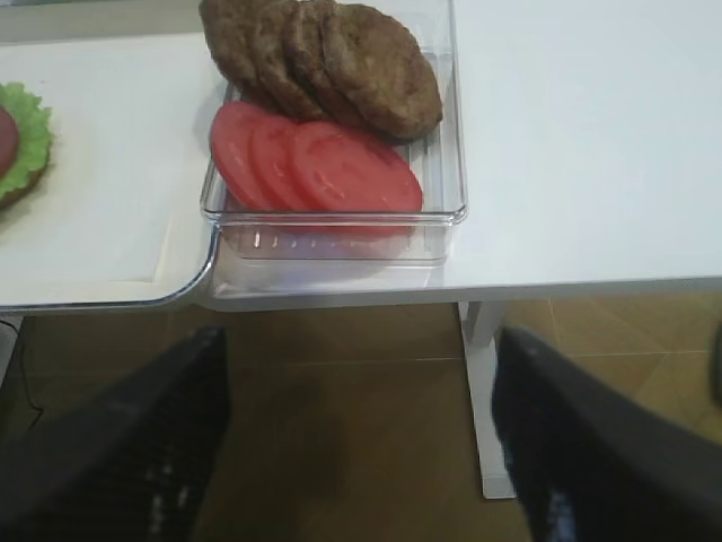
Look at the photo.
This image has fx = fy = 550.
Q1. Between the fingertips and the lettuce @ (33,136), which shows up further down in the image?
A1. the fingertips

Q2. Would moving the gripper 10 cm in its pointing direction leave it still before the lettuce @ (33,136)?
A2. yes

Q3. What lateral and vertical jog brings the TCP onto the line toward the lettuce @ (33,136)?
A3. 20.2 cm to the left; 1.0 cm up

